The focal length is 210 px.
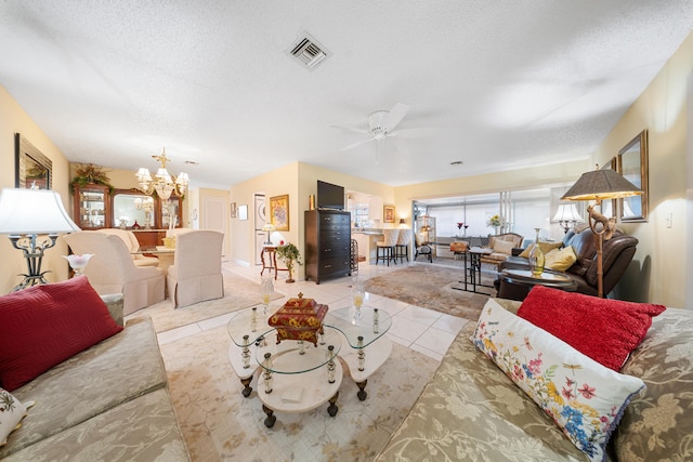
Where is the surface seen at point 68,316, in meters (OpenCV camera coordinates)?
(-1.50, 0.46, 1.15)

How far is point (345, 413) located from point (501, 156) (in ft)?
15.5

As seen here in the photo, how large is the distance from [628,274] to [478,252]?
1.48 meters

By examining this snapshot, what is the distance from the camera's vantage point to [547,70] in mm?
1808

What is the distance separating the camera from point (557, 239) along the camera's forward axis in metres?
4.86

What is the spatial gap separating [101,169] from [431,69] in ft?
21.2

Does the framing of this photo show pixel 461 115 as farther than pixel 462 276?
No

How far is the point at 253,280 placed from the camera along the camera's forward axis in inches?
173

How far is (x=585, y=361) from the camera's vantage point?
76cm

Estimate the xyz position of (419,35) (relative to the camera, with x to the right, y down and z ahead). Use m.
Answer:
(0.51, -1.36, 1.47)

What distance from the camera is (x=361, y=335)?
1472 mm

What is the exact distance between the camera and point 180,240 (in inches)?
113

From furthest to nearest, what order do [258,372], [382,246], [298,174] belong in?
[382,246], [298,174], [258,372]

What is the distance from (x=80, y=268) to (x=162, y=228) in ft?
12.1

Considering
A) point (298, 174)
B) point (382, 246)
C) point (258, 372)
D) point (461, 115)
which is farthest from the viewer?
point (382, 246)

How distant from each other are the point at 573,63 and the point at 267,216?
5.08 m

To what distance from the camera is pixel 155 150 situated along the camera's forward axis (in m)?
3.65

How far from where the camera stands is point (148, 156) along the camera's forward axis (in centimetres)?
389

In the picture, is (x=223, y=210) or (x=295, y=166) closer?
(x=295, y=166)

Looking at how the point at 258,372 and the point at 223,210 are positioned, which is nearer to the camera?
the point at 258,372

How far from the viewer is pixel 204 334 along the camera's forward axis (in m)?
2.22

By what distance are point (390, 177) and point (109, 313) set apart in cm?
552

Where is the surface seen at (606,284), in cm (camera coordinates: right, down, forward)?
(245, 50, 201)
